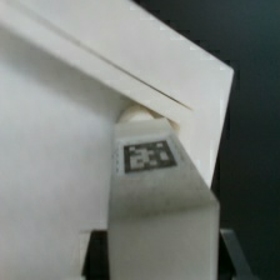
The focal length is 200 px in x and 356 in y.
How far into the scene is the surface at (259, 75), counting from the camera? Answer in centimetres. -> 15.0 cm
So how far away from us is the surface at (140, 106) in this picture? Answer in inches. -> 4.7 in
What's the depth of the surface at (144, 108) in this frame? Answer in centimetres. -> 11.9 cm
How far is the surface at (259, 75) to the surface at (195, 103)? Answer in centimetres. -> 6.9 cm
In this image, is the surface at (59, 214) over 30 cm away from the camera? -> nope
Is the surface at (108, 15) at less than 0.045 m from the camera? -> nope
